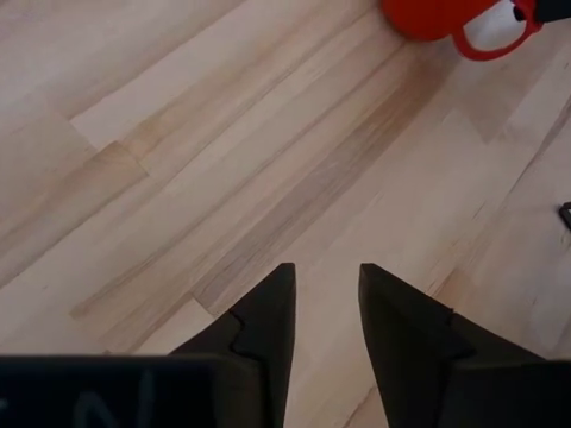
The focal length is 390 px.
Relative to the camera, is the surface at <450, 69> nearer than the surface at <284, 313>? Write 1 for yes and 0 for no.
0

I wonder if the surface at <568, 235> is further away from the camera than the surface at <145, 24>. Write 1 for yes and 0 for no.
1

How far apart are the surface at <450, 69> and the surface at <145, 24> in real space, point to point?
25.3 centimetres

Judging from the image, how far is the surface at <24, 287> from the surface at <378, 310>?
19.3 centimetres

